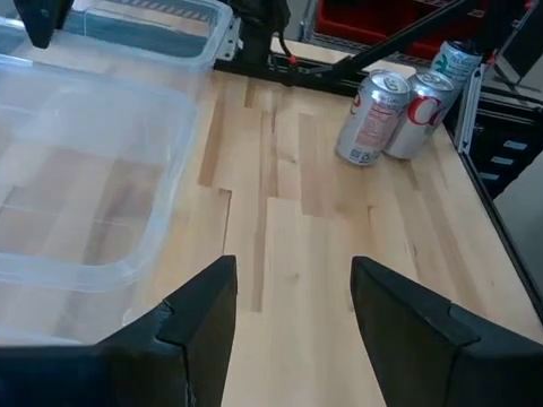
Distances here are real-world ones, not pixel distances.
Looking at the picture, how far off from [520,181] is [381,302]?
8.185ft

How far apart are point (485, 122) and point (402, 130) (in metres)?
0.286

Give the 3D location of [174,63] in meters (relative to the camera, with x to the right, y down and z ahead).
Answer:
(-0.094, -0.135, 0.352)

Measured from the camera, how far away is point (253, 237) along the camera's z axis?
408mm

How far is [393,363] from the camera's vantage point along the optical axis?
0.080 m

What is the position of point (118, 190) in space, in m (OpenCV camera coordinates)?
(-0.174, -0.015, 0.410)

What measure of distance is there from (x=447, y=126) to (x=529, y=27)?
302.0cm

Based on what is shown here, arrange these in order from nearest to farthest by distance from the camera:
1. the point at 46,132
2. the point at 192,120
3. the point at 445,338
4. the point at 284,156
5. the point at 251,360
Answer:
the point at 445,338, the point at 192,120, the point at 251,360, the point at 46,132, the point at 284,156

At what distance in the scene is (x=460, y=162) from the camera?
60.0cm

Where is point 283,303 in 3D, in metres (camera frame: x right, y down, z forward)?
(0.011, 0.099, 0.362)

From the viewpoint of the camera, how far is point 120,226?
38.0 cm

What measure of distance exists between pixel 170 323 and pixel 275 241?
1.145 feet

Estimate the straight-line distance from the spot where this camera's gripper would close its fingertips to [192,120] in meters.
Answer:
0.210

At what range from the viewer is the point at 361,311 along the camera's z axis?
0.319ft

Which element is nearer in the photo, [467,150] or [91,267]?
[91,267]

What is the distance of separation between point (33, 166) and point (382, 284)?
0.439 metres

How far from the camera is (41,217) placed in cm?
36.4

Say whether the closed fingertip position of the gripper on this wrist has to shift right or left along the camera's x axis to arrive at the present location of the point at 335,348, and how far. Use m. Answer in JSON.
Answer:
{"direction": "right", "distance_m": 0.052}

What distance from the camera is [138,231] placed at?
0.381 metres

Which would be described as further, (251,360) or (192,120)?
(251,360)

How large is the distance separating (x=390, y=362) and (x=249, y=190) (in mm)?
381

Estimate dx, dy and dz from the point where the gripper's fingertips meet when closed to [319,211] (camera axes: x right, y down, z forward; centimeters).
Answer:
(5.2, -1.0, 34.7)

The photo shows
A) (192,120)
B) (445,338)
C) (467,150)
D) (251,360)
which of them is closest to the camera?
(445,338)

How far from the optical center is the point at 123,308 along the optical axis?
323 millimetres

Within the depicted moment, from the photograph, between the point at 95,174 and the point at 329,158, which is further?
the point at 329,158

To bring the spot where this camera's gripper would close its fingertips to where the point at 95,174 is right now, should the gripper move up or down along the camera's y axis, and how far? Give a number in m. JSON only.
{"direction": "up", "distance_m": 0.054}

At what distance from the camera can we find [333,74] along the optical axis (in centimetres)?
64.2
